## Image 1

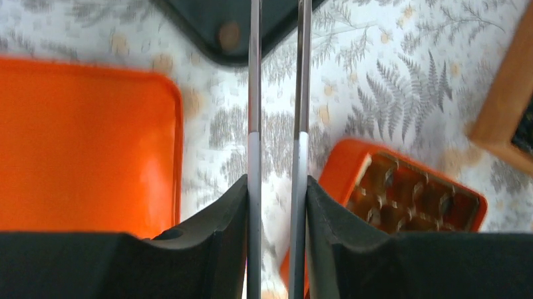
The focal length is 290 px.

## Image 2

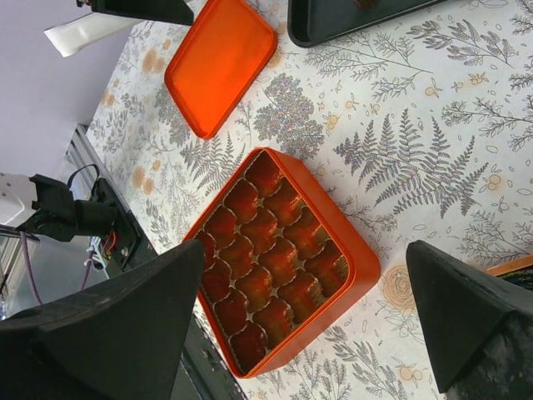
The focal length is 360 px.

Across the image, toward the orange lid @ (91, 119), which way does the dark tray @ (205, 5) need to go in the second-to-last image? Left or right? Left
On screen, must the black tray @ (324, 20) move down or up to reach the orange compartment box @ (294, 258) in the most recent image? Down
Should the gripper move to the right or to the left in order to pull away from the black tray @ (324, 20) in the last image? Left
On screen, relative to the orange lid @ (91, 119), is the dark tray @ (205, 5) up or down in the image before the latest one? Up
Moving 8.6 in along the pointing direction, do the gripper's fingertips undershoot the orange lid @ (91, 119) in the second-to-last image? No
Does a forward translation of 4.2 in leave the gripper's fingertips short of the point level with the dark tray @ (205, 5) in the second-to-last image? Yes
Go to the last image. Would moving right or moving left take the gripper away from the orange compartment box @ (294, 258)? Right
